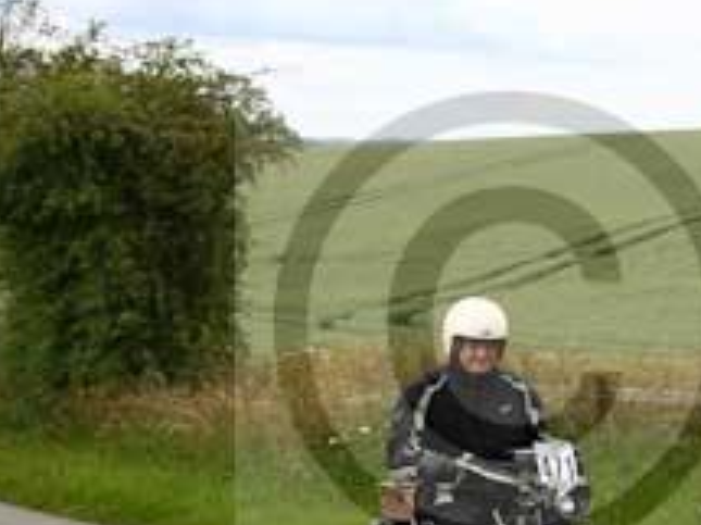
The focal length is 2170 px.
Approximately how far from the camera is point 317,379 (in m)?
24.6

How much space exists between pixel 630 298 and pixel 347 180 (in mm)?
16341

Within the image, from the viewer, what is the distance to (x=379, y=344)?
30859 mm

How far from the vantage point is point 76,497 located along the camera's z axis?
2151 cm

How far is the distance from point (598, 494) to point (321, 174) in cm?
4842

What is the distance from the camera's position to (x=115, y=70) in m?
29.2

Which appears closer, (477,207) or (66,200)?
(66,200)

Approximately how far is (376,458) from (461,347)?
10461 millimetres

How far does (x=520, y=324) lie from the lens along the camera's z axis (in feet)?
122

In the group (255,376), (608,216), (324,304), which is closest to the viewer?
(255,376)

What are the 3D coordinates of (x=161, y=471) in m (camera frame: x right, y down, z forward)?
(-1.90, 2.10, 21.99)

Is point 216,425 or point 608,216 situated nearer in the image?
point 216,425

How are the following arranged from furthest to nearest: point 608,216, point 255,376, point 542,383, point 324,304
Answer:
point 608,216
point 324,304
point 255,376
point 542,383

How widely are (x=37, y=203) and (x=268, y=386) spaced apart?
16.8 ft

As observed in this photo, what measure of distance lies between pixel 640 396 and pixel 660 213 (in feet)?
110

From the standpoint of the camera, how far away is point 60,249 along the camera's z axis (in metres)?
28.9

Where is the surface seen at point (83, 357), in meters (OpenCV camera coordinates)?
(-3.42, 1.22, 28.17)

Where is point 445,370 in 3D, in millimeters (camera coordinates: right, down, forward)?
(455, 518, 10445)

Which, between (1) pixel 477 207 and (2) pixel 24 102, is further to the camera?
(1) pixel 477 207

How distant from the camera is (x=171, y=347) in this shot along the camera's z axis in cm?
2860

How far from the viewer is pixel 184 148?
28.4 m

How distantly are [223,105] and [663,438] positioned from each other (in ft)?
40.2

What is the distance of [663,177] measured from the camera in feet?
199
